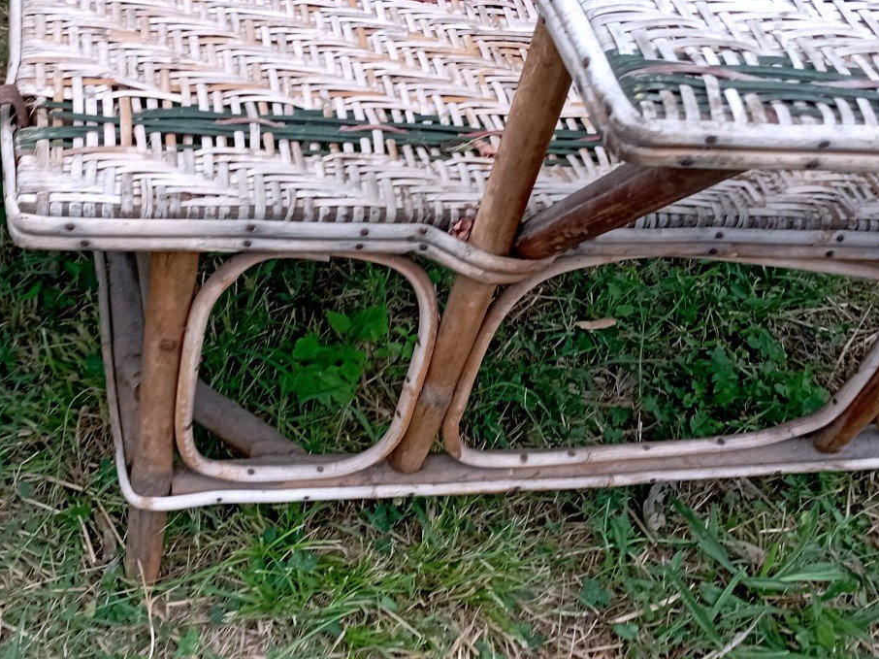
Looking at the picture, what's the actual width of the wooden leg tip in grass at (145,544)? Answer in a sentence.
The wooden leg tip in grass at (145,544) measures 3 cm across.

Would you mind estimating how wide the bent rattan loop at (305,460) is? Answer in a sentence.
The bent rattan loop at (305,460) has a width of 18 cm.

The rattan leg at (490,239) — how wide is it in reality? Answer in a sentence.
The width across the rattan leg at (490,239) works out to 3 cm.

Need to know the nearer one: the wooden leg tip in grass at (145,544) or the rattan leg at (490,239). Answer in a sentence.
The wooden leg tip in grass at (145,544) and the rattan leg at (490,239) differ in depth, and the closer of them is the rattan leg.

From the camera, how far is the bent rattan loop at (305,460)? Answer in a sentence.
The camera is separated from the bent rattan loop at (305,460) by 148 cm.

